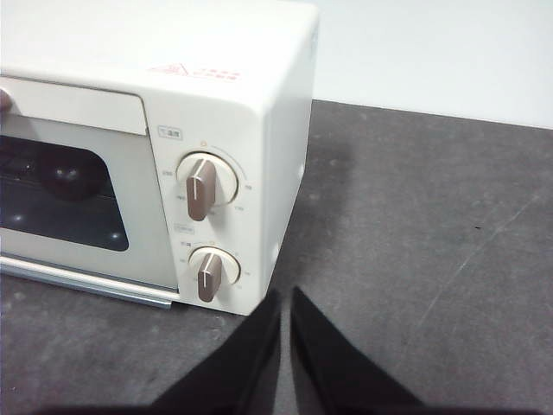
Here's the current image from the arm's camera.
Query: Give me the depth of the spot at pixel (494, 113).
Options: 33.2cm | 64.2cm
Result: 64.2cm
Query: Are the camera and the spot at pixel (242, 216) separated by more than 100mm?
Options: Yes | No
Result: Yes
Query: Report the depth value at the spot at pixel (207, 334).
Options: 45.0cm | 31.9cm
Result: 31.9cm
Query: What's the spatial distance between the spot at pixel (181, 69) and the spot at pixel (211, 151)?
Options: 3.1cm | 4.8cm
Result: 4.8cm
